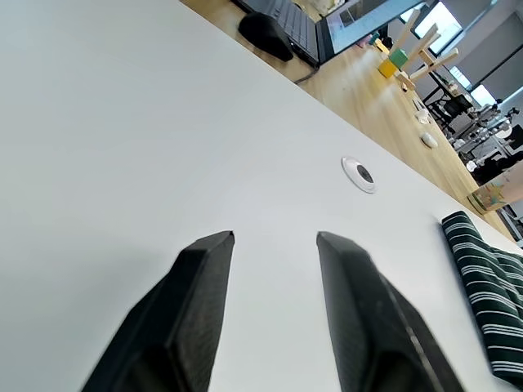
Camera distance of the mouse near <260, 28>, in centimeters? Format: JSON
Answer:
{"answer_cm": 37.5}
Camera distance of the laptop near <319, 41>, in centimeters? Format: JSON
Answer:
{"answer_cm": 55.6}
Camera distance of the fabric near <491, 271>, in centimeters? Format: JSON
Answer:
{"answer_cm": 32.5}
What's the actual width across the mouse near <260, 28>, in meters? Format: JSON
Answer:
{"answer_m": 0.048}
